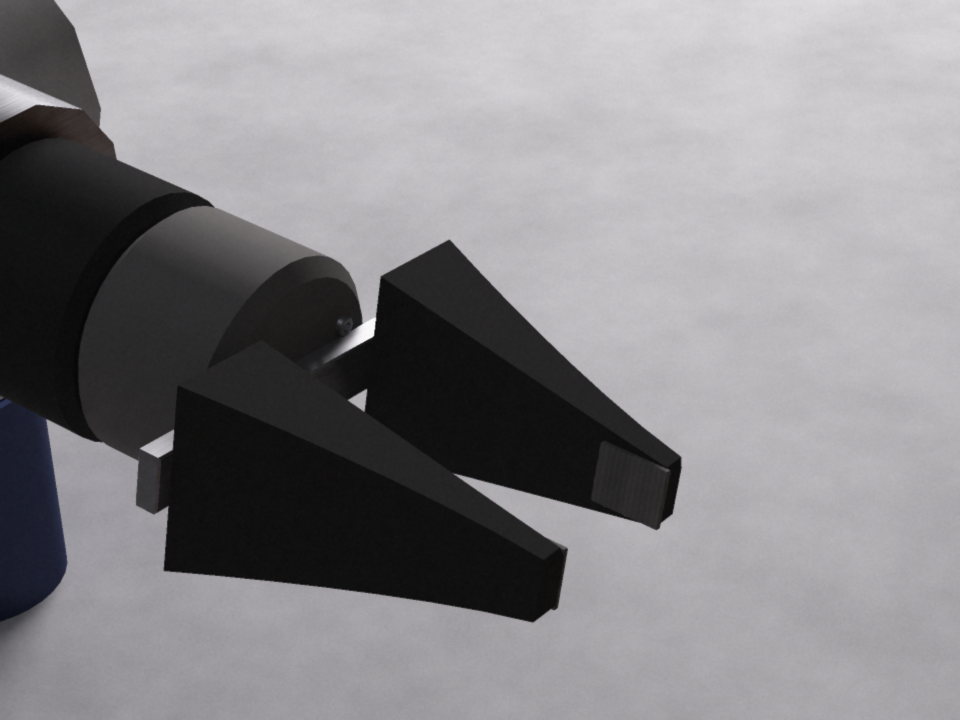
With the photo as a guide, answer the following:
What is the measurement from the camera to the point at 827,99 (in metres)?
1.19

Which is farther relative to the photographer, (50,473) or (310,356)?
(50,473)

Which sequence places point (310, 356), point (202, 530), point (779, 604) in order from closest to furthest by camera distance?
1. point (202, 530)
2. point (310, 356)
3. point (779, 604)

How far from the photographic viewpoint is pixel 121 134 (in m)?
1.18

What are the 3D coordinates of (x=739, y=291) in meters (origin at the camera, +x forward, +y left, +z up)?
(1.025, -0.109, 0.029)

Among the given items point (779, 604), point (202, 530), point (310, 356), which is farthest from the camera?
point (779, 604)

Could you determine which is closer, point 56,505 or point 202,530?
point 202,530

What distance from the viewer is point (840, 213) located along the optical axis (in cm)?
108.2

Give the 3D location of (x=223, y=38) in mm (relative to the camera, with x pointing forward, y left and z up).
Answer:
(1279, 135, 169)

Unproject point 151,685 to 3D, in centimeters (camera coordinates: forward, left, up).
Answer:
(80.9, 10.9, -10.8)

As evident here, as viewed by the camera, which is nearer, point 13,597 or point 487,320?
point 487,320

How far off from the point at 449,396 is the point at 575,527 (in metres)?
0.34

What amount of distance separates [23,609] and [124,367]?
1.096 feet

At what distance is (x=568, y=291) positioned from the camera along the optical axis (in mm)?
1030

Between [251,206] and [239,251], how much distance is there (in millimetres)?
576

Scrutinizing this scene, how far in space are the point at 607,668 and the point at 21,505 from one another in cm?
20.6

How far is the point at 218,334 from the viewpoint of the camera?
524 millimetres

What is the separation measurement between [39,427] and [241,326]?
12.74 inches

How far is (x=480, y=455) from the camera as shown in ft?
1.81

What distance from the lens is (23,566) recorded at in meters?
0.84

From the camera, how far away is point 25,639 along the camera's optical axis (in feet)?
2.73

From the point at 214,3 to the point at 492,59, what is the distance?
174 millimetres

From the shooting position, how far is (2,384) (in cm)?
56.2
